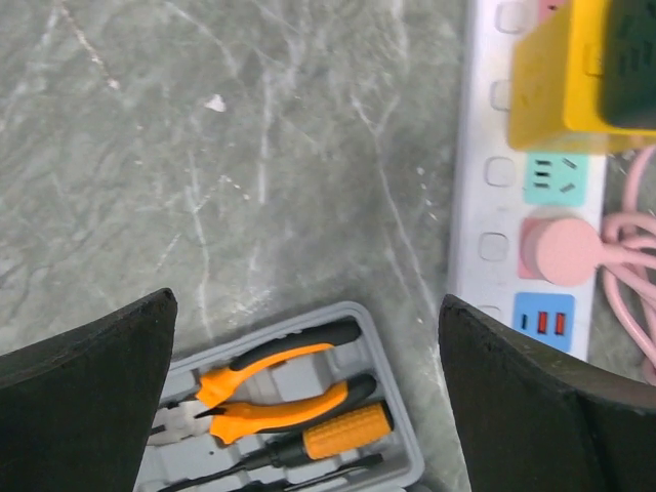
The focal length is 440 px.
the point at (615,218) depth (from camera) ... 246 millimetres.
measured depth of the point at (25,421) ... 74 millimetres.
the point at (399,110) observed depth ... 277 millimetres.
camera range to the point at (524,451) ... 84 millimetres.
